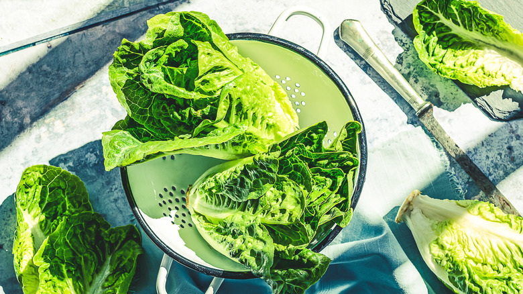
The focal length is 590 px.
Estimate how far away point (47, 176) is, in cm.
56.2
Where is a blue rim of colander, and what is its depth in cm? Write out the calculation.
Pixel: (355, 190)
Edge pixels: (174, 258), (341, 81)
Span in the image = sqrt((341 - 174)^2 + (258 - 81)^2) = 243 px
Real span ≈ 20.5 cm
Depth = focal length * real span / span in the image = 590 * 20.5 / 243 = 49.8 cm
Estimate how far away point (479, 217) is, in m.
0.553
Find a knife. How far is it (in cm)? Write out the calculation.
Pixel: (420, 107)
Edge pixels: (343, 21), (515, 214)
Span in the image = sqrt((515 - 343)^2 + (214 - 21)^2) = 259 px
Real span ≈ 25.7 cm
Depth = focal length * real span / span in the image = 590 * 25.7 / 259 = 58.5 cm
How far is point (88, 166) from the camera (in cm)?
60.0
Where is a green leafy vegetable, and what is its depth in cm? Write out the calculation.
Pixel: (192, 96)
Edge pixels: (111, 84), (295, 112)
Span in the image = sqrt((295 - 111)^2 + (112 - 84)^2) = 186 px
Real span ≈ 15.1 cm
Depth = focal length * real span / span in the image = 590 * 15.1 / 186 = 47.9 cm
